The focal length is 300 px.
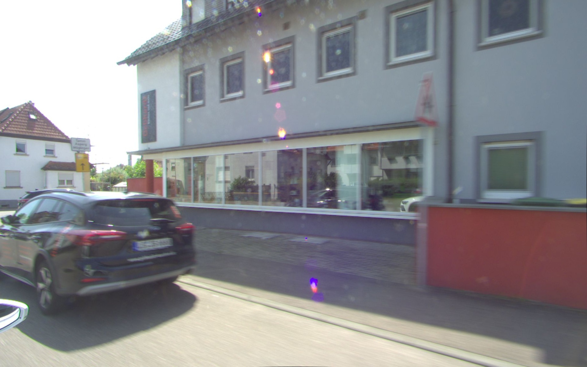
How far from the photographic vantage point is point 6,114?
3067 centimetres

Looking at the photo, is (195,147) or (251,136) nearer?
(251,136)

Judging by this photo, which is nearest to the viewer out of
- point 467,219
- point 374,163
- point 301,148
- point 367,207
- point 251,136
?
point 467,219

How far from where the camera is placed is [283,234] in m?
8.90

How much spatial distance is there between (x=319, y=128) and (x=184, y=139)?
19.5 ft

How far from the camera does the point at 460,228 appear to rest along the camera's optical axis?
4234 millimetres

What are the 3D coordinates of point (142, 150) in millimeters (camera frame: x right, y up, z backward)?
(-6193, 1500, -12313)

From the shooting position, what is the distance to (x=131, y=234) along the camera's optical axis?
12.0 feet

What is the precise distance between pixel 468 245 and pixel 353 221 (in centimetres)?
390

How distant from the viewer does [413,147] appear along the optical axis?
9913 millimetres

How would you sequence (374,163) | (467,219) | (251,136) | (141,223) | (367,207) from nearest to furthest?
(141,223) < (467,219) < (367,207) < (251,136) < (374,163)

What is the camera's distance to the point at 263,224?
963 cm

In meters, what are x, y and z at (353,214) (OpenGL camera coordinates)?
(1.56, -0.63, -7.83)

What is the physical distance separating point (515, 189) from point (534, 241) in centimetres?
297

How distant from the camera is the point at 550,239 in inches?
145

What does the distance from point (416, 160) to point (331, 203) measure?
3.66 meters

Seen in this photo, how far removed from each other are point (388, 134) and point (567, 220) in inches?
165

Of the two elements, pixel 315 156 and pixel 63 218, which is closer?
pixel 63 218

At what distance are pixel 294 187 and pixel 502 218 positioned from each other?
7.19 metres

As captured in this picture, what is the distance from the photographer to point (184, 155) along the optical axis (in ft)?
37.7

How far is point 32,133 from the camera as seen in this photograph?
27231 millimetres

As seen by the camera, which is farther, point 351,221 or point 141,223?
point 351,221

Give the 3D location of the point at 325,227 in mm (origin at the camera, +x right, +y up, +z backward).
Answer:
(889, -1044, -8416)
